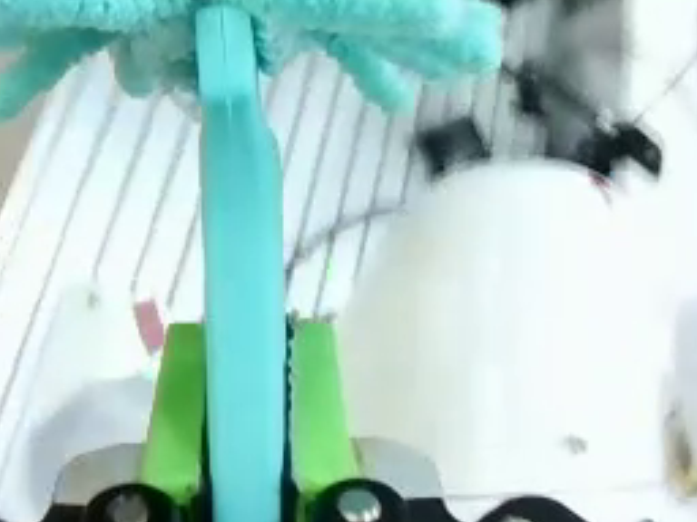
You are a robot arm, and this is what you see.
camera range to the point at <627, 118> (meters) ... 0.919
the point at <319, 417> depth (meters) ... 0.125
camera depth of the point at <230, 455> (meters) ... 0.117
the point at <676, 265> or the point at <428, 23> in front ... point at <428, 23>
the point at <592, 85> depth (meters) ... 0.948
